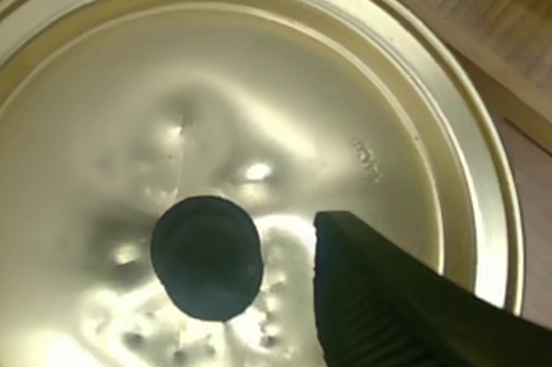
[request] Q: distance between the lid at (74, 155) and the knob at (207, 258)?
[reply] roughly 5.0 centimeters
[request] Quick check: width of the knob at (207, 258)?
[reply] roughly 2.4 centimeters
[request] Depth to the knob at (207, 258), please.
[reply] roughly 14.3 centimeters
